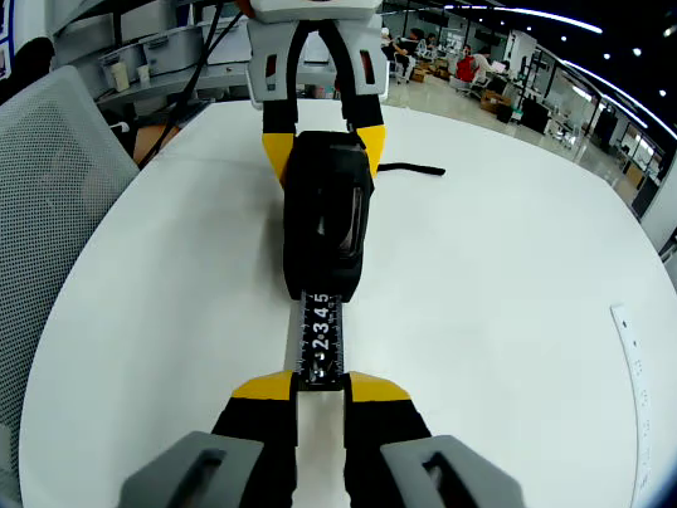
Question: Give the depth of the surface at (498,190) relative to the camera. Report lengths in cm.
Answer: approximately 29.0 centimetres

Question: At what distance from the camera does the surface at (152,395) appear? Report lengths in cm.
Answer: approximately 10.9 centimetres

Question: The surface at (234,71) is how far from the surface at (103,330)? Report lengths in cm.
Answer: approximately 101.8 centimetres

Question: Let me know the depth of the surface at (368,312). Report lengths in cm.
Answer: approximately 16.4 centimetres

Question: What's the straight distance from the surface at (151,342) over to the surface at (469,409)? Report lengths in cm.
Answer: approximately 19.8 centimetres

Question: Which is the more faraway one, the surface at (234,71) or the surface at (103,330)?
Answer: the surface at (234,71)

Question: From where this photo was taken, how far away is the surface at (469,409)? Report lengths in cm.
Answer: approximately 12.5 centimetres

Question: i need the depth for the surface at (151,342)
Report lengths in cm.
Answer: approximately 12.9 centimetres

